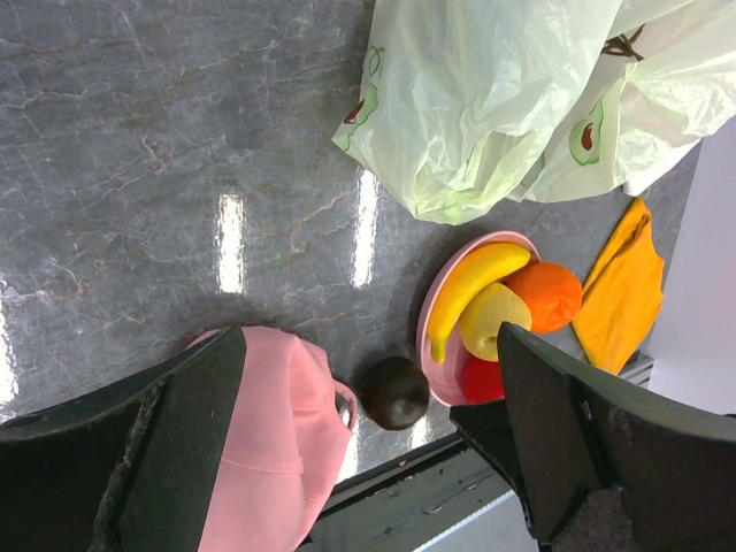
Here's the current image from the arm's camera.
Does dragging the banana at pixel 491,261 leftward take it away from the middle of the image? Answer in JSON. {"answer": "no"}
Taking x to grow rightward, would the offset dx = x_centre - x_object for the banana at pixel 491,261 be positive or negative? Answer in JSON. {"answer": "negative"}
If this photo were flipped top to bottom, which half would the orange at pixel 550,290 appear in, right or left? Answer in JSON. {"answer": "right"}
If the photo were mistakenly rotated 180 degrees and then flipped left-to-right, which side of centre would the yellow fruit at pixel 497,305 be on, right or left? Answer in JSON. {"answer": "right"}
